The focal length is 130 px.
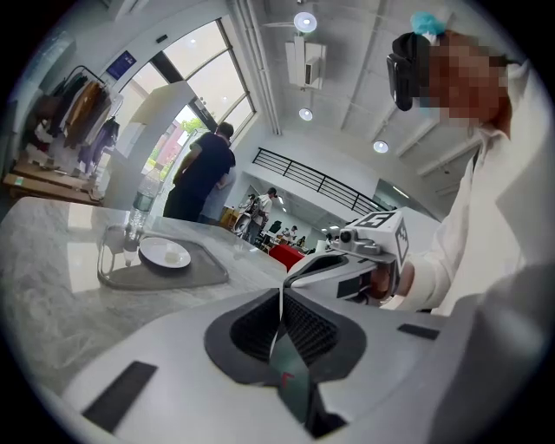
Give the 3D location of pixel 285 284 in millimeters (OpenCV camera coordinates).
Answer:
(7, 63, 124)

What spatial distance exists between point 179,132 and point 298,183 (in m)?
4.261

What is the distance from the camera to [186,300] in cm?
22.8

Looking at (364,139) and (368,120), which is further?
(364,139)

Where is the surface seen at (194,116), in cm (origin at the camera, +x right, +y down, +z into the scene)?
(-239.8, -299.7, 270.3)

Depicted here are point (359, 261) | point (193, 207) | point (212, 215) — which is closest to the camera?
point (359, 261)

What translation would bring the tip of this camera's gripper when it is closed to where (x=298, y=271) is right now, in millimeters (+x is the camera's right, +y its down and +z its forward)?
(14, 3, 31)

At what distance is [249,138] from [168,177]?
123.88 inches

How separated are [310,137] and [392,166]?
397.4 centimetres

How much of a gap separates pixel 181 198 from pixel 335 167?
5.385m

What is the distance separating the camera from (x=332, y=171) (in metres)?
4.865

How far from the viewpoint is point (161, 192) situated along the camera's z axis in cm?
303.8

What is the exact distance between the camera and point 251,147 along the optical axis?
4.800 meters

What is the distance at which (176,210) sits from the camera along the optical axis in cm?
101.6

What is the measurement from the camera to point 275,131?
5.311m

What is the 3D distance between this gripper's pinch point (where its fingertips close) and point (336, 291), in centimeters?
5.4

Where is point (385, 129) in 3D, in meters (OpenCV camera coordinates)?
(4.091, -3.569, 3.544)

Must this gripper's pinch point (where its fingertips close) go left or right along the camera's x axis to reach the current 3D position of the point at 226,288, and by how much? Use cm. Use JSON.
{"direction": "left", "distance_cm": 16.8}

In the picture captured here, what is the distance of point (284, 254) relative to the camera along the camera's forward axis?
5.564 ft

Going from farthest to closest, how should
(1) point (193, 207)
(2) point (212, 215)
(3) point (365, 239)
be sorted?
(2) point (212, 215) > (1) point (193, 207) > (3) point (365, 239)

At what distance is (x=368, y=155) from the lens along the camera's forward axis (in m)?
4.754

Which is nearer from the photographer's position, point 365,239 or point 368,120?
point 365,239

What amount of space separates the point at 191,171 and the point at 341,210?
15.607ft

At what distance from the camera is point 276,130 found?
525.1 centimetres

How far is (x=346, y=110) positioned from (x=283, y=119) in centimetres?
285.4

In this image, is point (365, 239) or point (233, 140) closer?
point (365, 239)

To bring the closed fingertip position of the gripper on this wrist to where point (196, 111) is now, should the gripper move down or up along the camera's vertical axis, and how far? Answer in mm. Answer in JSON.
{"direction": "up", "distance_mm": 2923}
